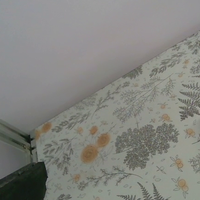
| the spot at (173, 164) vs the spot at (103, 96) farther | The spot at (103, 96). |
| 3D distance between the spot at (180, 55) and the spot at (143, 76) | 0.104 metres. |
| distance camera to the spot at (197, 28) | 0.485 metres. |
| the spot at (180, 163) distance from viewpoint | 0.328 metres. |
| depth reading for the spot at (180, 55) | 0.458 metres. |
| the spot at (170, 144) camera range | 0.354 metres. |
